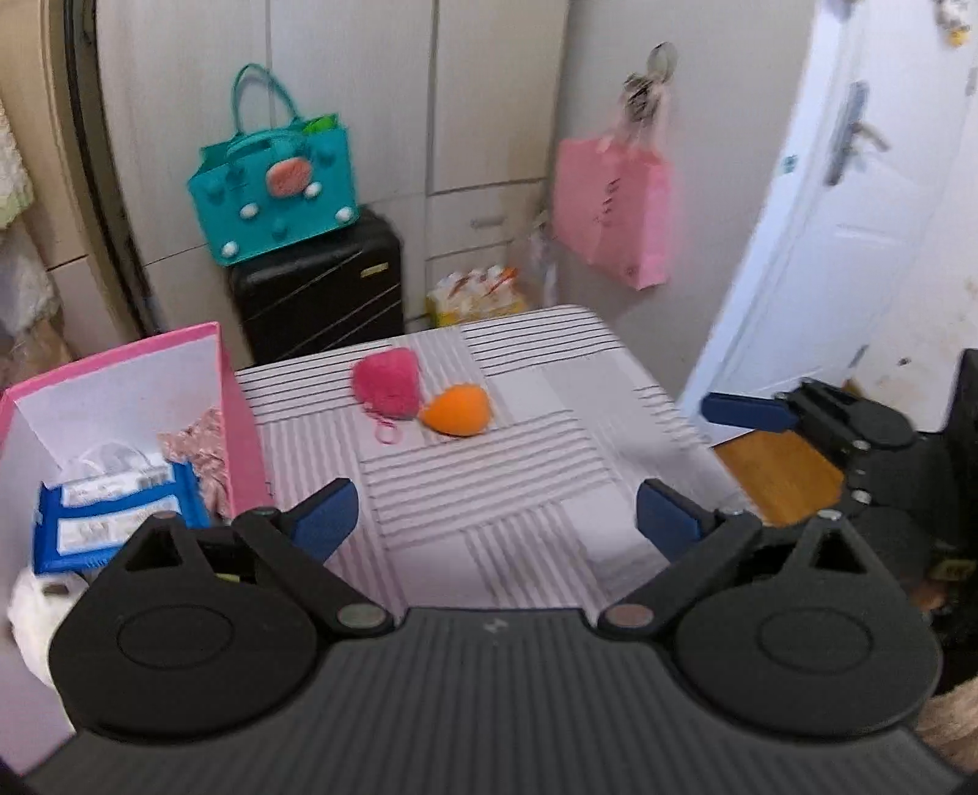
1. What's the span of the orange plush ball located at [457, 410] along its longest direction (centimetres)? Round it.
6
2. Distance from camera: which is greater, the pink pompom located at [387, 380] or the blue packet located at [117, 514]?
pink pompom
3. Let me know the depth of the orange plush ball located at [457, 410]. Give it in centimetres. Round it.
35
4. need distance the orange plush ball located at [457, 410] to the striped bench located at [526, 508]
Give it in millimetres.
91
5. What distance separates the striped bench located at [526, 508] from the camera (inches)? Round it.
13
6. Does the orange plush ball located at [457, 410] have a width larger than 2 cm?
yep
